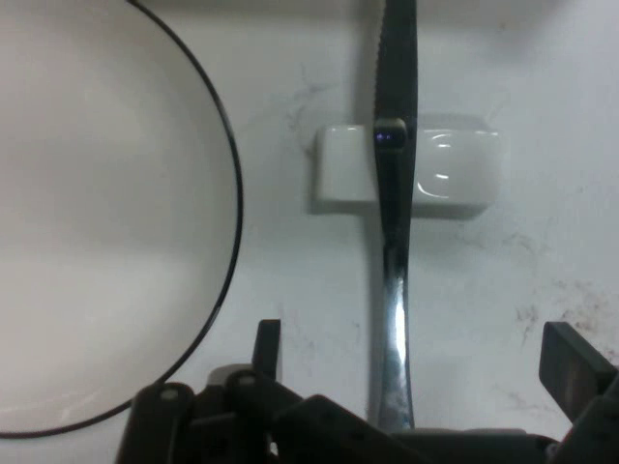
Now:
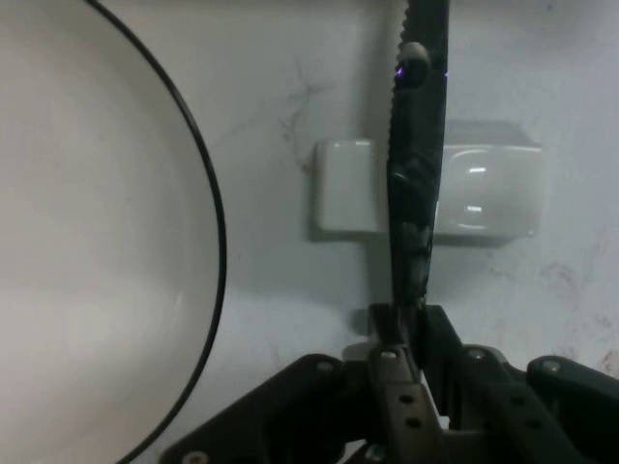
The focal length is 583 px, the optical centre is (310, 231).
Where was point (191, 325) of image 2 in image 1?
[211, 280]
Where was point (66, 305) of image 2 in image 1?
[107, 264]
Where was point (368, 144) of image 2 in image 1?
[358, 129]
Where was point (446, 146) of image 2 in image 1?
[420, 128]
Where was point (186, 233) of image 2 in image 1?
[209, 203]
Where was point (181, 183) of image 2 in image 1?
[206, 161]
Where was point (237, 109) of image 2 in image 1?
[253, 104]
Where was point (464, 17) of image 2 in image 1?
[435, 34]
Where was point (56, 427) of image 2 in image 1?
[93, 369]
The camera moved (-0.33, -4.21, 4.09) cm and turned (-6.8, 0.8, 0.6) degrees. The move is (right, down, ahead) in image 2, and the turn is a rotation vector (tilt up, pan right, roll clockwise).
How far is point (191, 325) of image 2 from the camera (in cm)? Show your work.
Same point in image 1: (211, 280)
Lens distortion: small
Without the rotation = (211, 280) rotated by (6.8, -0.8, -0.6) degrees = (203, 212)
Parallax in y = 212 - 325 = -113 px
Pixels from centre = 212 - 231 = -19 px
Depth = (focal length * move down - pixels from centre * move ahead) / parallax = (583 * (-4.21) - (-19) * 4.09) / (-113) = (-2454.43 - (-77.71)) / (-113) = -2376.72 / (-113) = 21.0 cm
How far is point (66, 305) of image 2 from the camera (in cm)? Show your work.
Same point in image 1: (107, 264)
Lens distortion: small
Without the rotation = (107, 264) rotated by (6.8, -0.8, -0.6) degrees = (98, 197)
Parallax in y = 197 - 305 = -108 px
Pixels from centre = 197 - 231 = -34 px
Depth = (focal length * move down - pixels from centre * move ahead) / parallax = (583 * (-4.21) - (-34) * 4.09) / (-108) = (-2454.43 - (-139.06)) / (-108) = -2315.37 / (-108) = 21.4 cm
